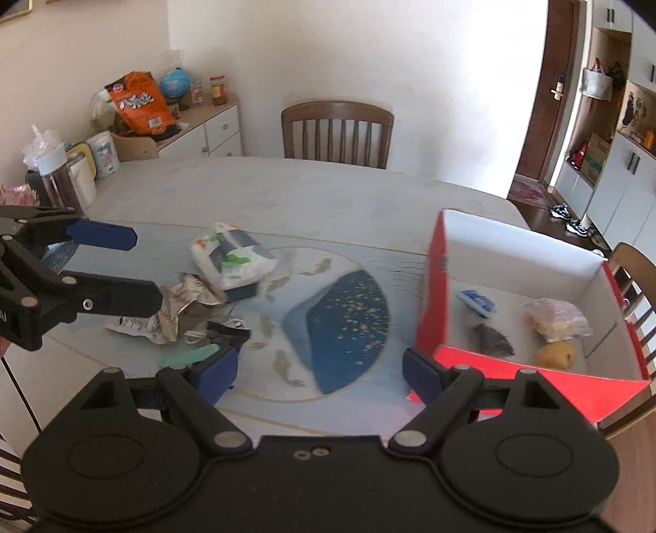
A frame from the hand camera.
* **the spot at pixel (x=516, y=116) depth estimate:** 95 centimetres
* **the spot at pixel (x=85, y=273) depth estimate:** 11 centimetres
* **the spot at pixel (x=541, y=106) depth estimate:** 196 centimetres
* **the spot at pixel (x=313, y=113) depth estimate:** 108 centimetres
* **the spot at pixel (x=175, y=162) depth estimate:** 72 centimetres
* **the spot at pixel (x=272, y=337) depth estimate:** 35 centimetres
